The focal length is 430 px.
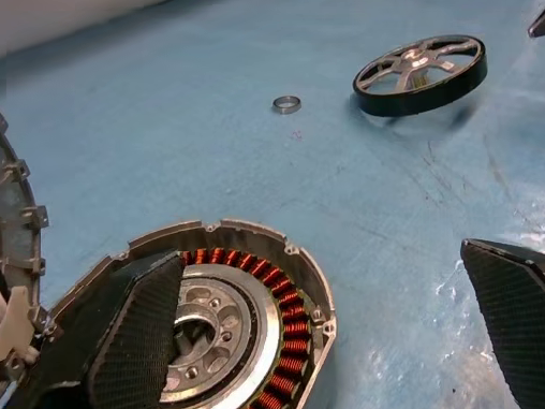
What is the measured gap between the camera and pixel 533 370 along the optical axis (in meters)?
0.075

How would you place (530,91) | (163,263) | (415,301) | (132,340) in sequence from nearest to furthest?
(132,340), (163,263), (415,301), (530,91)

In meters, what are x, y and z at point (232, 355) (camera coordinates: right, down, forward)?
(-0.013, 0.048, 0.134)

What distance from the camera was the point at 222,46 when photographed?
41.2 cm

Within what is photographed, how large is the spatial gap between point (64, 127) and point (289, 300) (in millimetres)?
252

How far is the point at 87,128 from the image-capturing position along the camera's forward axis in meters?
0.312

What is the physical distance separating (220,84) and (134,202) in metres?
0.149

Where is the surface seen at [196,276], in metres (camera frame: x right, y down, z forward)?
(-0.028, 0.027, 0.158)

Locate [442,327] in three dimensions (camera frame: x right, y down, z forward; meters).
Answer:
(0.063, 0.046, 0.155)

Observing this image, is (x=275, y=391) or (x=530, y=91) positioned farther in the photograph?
(x=530, y=91)

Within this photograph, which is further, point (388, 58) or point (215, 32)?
point (215, 32)

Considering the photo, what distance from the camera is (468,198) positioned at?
0.203 meters

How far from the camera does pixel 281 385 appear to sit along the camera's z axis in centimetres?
12.6

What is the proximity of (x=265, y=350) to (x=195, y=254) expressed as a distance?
0.185ft

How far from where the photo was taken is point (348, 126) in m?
0.270

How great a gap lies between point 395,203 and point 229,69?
219 millimetres

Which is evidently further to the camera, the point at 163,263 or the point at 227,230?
the point at 227,230

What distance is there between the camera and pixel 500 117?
255mm

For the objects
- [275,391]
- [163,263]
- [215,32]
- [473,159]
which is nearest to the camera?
[163,263]

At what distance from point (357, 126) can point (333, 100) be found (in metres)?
0.041

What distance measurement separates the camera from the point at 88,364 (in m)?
0.062

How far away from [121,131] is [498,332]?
10.84 inches

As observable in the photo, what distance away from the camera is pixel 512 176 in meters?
0.211
